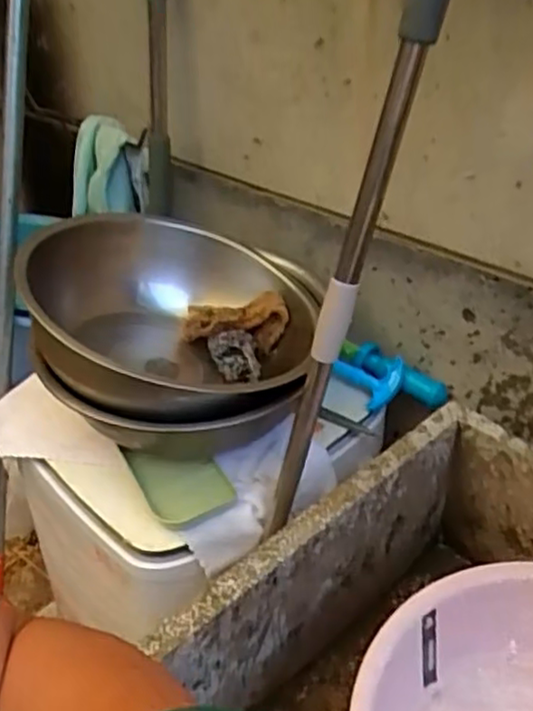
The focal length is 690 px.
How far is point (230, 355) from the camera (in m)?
0.845
